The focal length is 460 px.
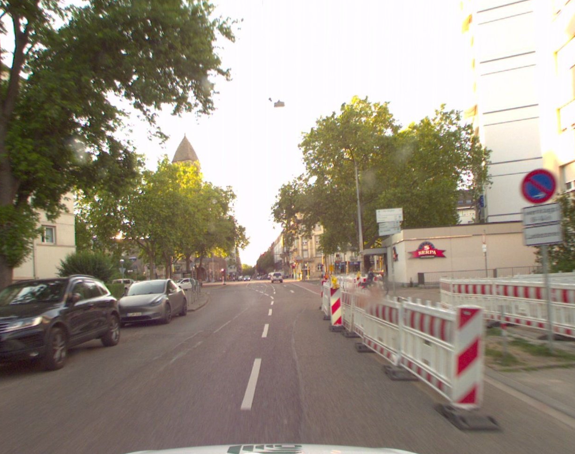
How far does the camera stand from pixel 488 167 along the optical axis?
4724cm

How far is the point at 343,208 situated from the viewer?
43.0 metres

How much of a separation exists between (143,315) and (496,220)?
45.0m

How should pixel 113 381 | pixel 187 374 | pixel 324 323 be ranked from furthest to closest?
pixel 324 323, pixel 187 374, pixel 113 381

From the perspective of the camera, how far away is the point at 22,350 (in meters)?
7.13

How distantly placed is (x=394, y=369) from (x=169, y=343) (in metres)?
5.87

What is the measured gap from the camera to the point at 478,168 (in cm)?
4722

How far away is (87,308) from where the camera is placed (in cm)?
907

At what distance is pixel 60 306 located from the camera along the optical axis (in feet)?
27.3

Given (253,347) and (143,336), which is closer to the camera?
(253,347)

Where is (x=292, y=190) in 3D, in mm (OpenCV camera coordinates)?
(267, -3740, 49351)

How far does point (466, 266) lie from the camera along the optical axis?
3435cm

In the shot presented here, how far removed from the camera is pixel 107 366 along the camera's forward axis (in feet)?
26.1

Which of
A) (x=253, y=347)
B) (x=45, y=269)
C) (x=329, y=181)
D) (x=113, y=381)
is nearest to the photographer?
(x=113, y=381)

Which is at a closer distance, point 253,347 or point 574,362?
point 574,362

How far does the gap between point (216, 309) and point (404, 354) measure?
50.3 ft

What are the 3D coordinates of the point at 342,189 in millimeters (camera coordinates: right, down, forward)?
(4698, -3178, 41018)

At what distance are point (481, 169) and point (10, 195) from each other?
4290 centimetres

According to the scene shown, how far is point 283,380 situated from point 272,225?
158ft

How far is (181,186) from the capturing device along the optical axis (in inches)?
2813

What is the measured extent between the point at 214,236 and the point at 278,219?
91.7ft

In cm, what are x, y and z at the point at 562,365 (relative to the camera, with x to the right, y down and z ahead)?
(415, 210, 704)

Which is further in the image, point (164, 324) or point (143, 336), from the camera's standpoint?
point (164, 324)
